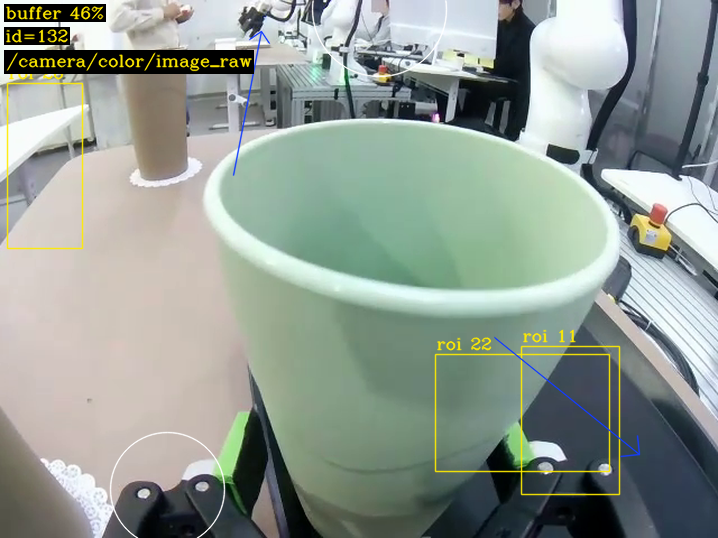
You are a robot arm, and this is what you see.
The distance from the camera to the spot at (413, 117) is 1.99 m.
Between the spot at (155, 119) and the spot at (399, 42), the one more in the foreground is the spot at (155, 119).
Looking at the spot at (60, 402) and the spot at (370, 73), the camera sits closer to the spot at (60, 402).
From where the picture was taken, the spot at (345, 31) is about 1.81 m away.
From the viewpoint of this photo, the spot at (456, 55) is 1.92 m away.
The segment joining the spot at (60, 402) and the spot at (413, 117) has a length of 2.06 m.
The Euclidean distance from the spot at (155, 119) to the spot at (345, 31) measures 1.76 m.
